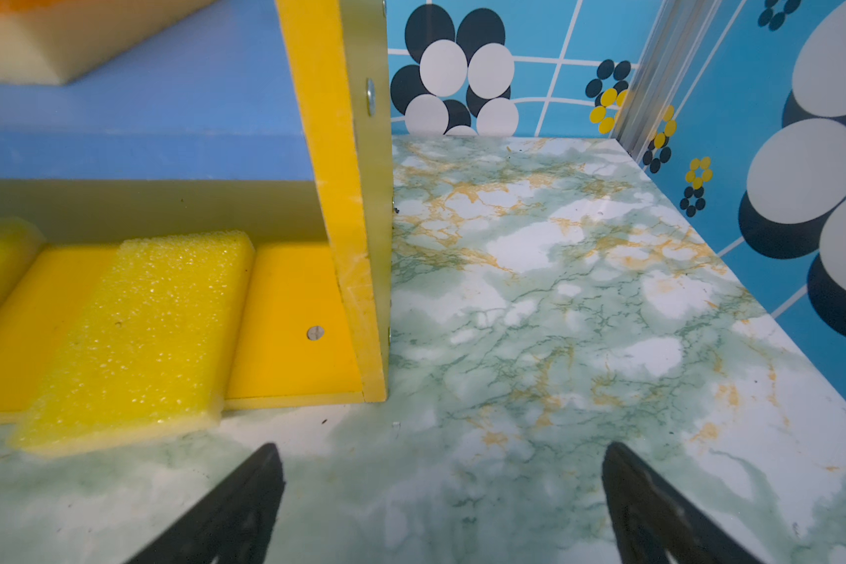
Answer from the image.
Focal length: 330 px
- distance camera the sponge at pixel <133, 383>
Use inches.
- 5.9 in.
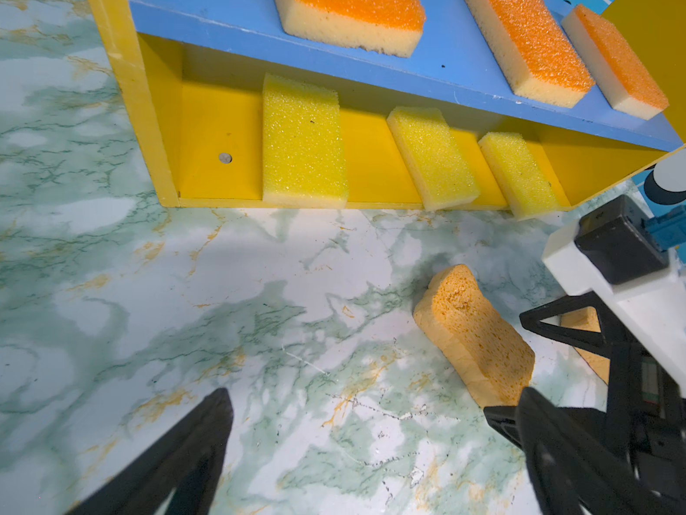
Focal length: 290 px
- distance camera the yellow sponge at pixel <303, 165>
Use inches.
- 9.6 in.
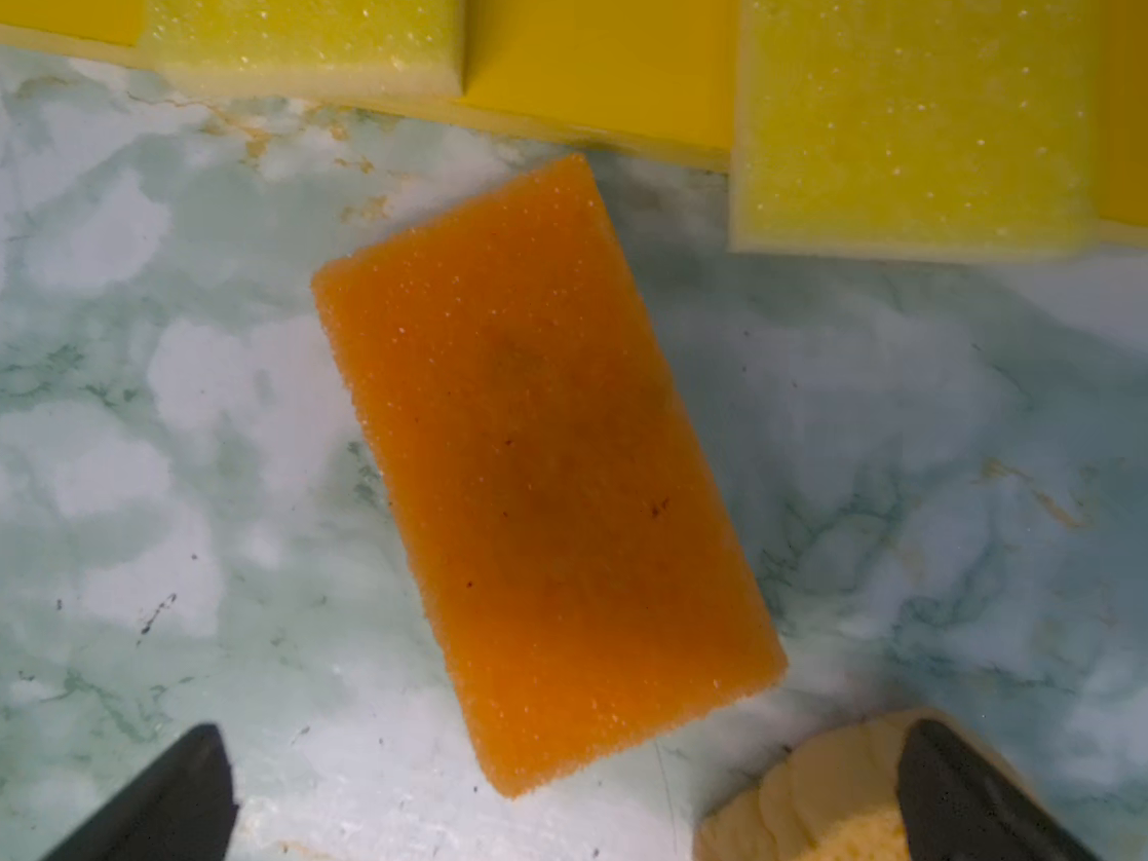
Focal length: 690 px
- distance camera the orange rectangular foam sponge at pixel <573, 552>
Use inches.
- 6.0 in.
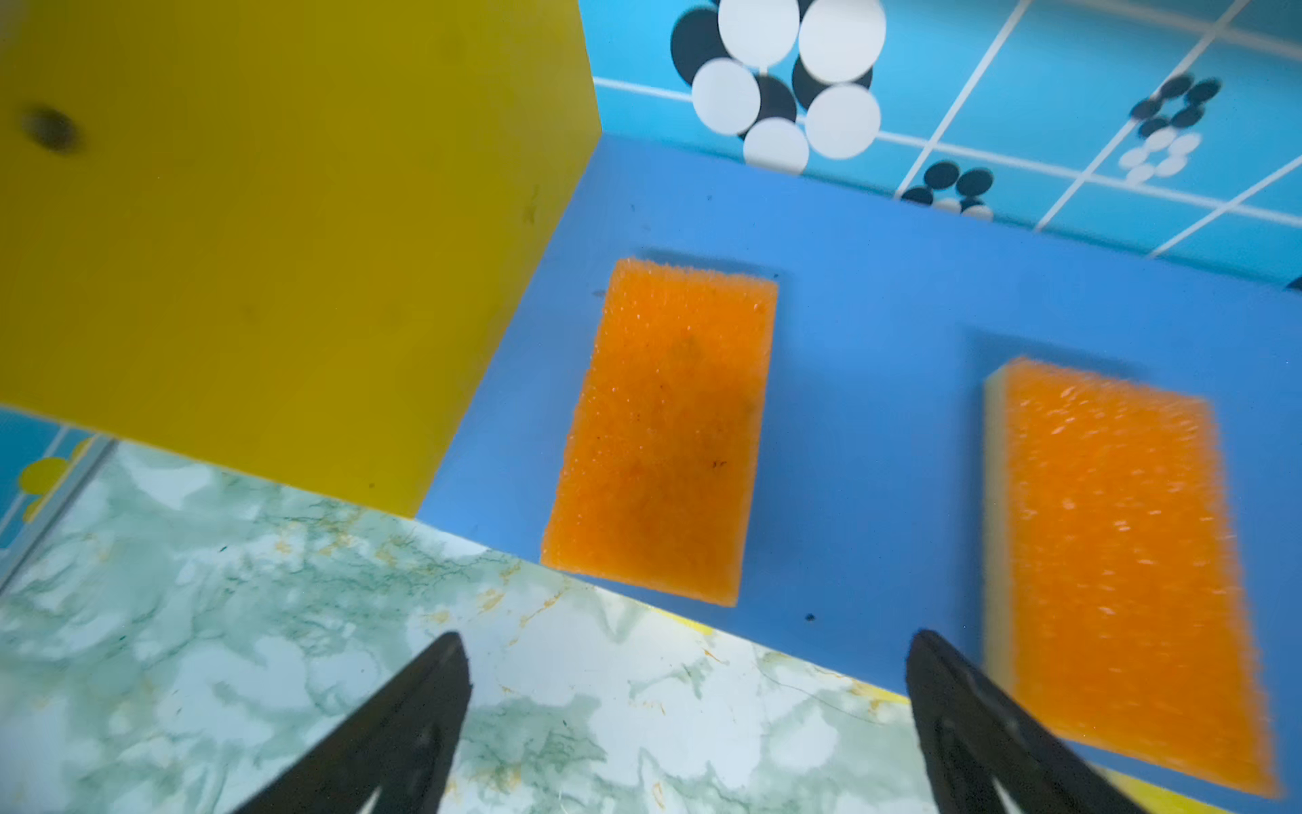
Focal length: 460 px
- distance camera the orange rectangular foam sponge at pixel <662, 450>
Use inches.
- 6.4 in.
